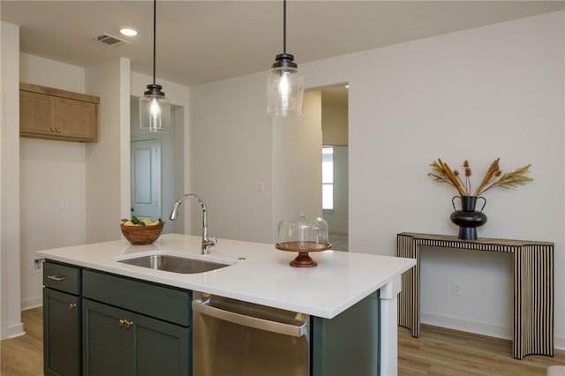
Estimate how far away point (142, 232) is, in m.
2.582
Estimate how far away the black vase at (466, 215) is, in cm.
307.8
